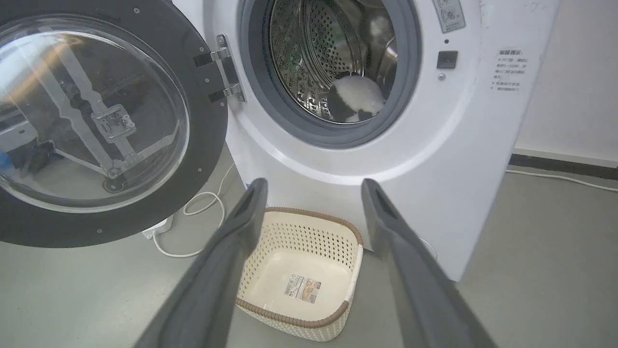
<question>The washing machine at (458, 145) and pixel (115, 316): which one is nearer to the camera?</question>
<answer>The washing machine at (458, 145).</answer>
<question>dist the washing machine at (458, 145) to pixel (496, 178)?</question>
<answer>7.3 cm.</answer>
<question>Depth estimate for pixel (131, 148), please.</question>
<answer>39.3 cm.</answer>
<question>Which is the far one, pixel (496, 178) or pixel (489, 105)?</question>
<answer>Pixel (496, 178).</answer>
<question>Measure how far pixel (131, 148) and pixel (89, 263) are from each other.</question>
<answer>68.8 cm.</answer>
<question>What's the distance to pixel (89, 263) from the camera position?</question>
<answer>77.8 cm.</answer>
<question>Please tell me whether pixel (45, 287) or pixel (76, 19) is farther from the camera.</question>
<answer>Pixel (45, 287).</answer>
